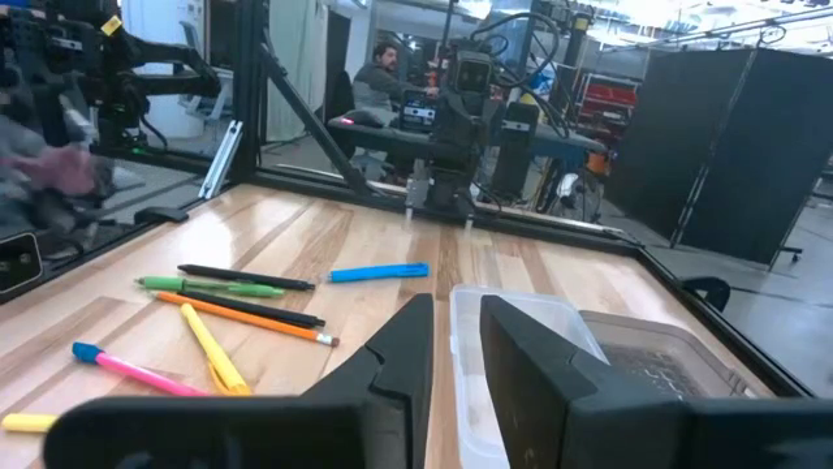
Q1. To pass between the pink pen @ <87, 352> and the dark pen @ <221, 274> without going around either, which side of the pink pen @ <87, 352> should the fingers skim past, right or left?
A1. right

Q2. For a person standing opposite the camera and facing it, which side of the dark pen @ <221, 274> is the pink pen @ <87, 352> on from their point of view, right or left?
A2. right

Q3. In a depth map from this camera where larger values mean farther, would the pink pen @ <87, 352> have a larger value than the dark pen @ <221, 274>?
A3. no

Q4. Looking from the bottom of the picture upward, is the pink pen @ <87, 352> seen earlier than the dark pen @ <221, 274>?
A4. yes

